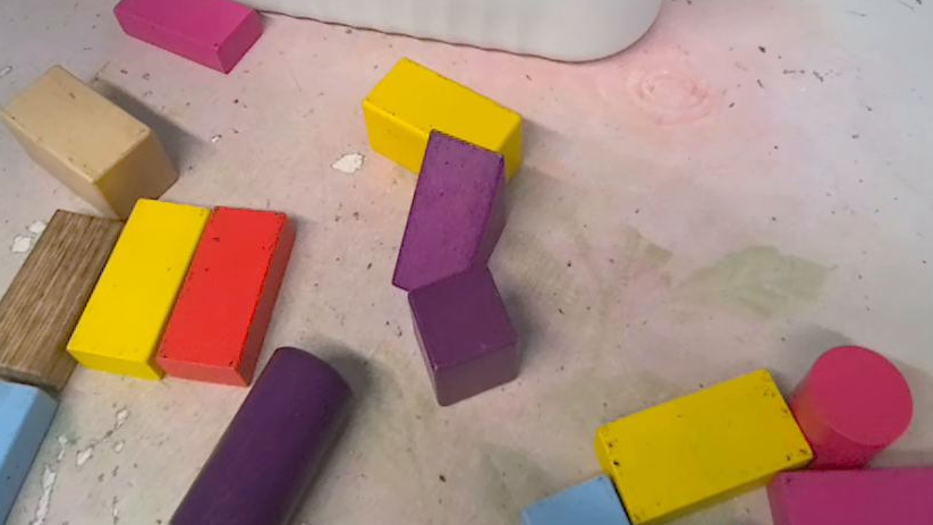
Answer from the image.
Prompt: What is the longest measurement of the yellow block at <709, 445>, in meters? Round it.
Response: Around 0.06 m

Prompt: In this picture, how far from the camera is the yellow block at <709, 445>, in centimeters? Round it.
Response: Around 24 cm

